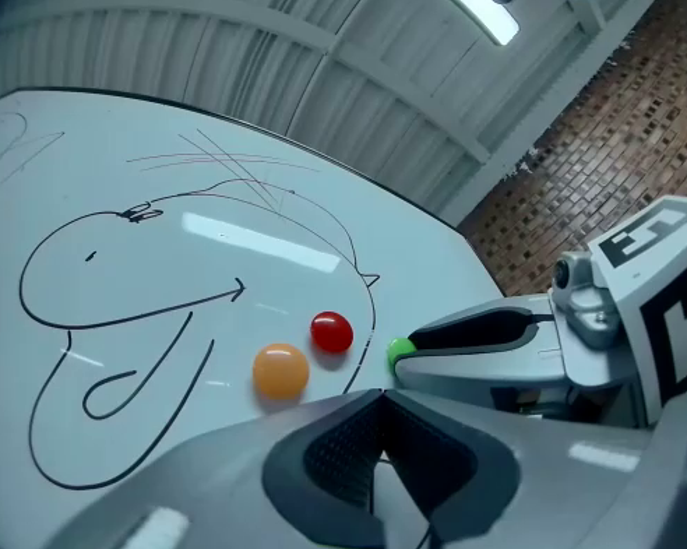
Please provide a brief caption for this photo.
Robot grippers at a whiteboard with a drawing

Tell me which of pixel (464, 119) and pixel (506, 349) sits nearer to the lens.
pixel (506, 349)

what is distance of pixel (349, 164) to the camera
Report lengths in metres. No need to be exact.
1.5

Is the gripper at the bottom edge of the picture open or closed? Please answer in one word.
Closed

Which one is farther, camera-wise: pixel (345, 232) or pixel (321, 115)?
pixel (321, 115)

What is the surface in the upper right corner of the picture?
A brown brick wall

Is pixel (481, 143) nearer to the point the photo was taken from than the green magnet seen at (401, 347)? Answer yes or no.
no

